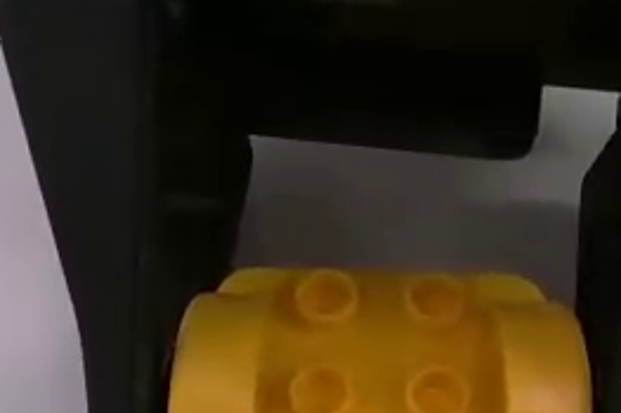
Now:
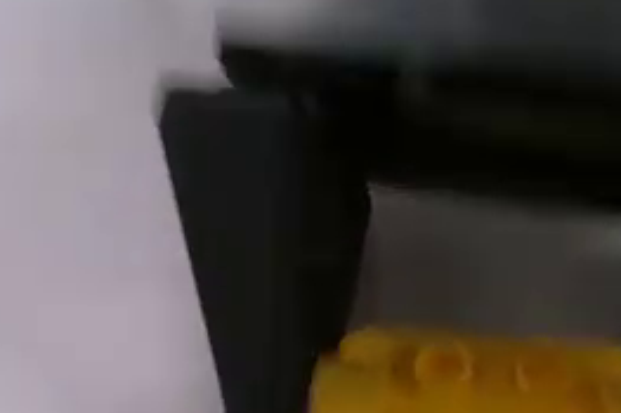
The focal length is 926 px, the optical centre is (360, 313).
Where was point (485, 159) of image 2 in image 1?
[360, 78]
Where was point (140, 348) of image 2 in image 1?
[4, 311]
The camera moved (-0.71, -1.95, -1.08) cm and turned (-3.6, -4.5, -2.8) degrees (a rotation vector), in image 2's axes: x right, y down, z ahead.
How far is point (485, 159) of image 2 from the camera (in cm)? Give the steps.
Same point in image 1: (360, 78)
Lens distortion: small
Without the rotation = (360, 78) rotated by (3.6, 4.5, 2.8) degrees = (447, 16)
Parallax in y = 16 - 159 = -143 px
Pixels from centre = 16 - 313 = -297 px
Depth = (focal length · move down - pixels from centre · move ahead) / parallax = (926 · (-1.95) - (-297) · (-1.08)) / (-143) = (-1805.7 - 320.76) / (-143) = -2126.46 / (-143) = 14.9 cm
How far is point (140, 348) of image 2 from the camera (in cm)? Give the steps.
Same point in image 1: (4, 311)
Lens distortion: small
Without the rotation = (4, 311) rotated by (3.6, 4.5, 2.8) degrees = (86, 238)
Parallax in y = 238 - 348 = -110 px
Pixels from centre = 238 - 313 = -75 px
Depth = (focal length · move down - pixels from centre · move ahead) / parallax = (926 · (-1.95) - (-75) · (-1.08)) / (-110) = (-1805.7 - 81) / (-110) = -1886.7 / (-110) = 17.2 cm
